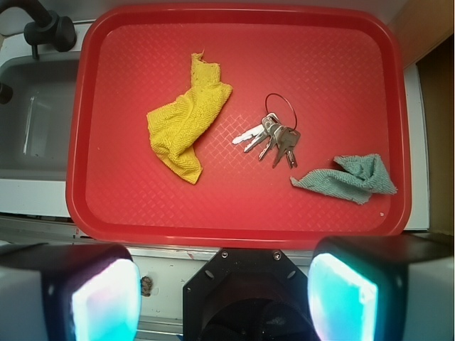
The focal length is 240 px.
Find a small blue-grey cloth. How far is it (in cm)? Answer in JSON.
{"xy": [352, 178], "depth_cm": 26.0}
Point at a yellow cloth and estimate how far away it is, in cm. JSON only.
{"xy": [186, 124], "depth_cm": 27.4}
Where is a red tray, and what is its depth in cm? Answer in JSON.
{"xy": [234, 221], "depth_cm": 29.0}
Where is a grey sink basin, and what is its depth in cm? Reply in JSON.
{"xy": [32, 121], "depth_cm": 33.0}
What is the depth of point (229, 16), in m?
0.308
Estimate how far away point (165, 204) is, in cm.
29.3
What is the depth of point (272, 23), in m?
0.311
